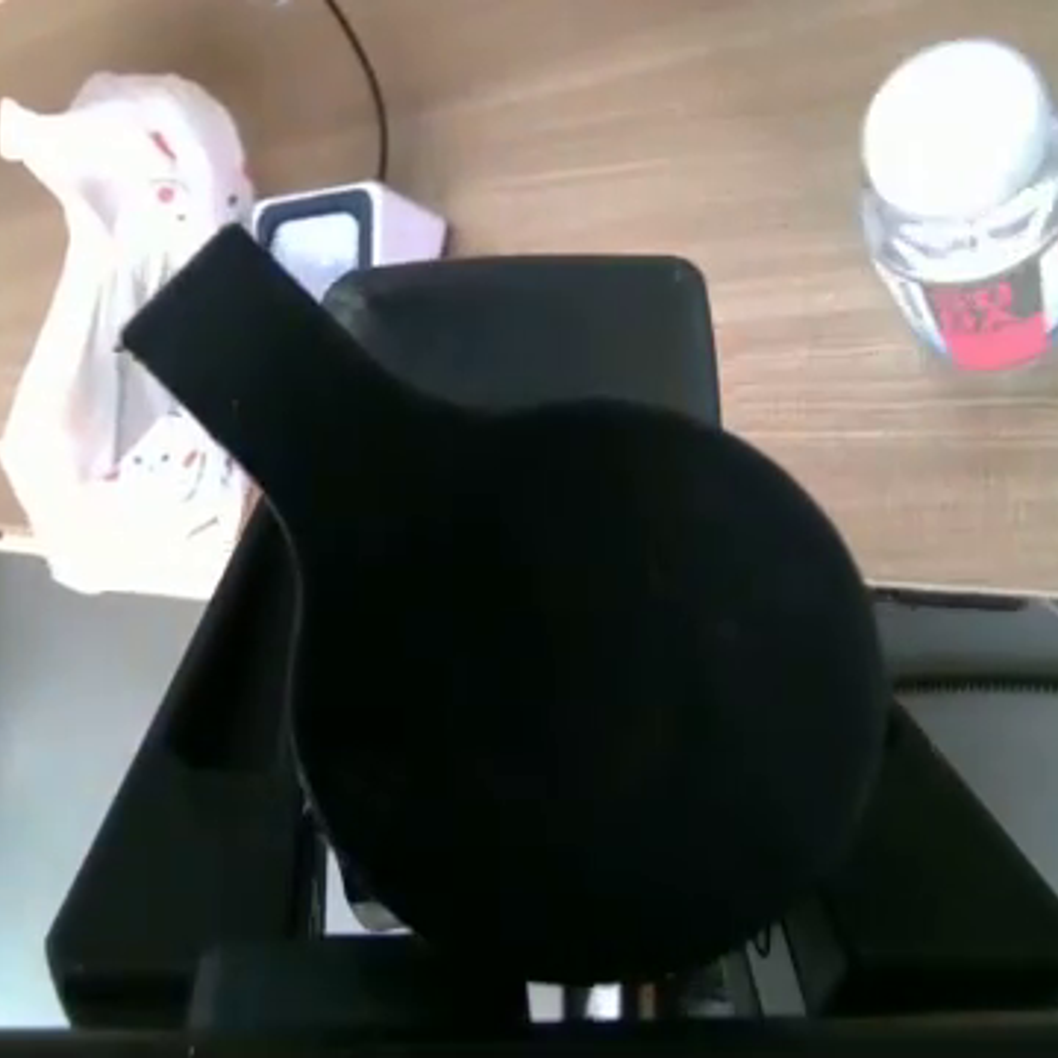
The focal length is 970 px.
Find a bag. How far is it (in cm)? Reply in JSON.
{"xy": [127, 483], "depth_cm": 54.2}
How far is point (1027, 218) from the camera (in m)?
0.24
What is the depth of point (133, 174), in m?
0.57
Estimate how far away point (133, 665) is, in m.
1.70
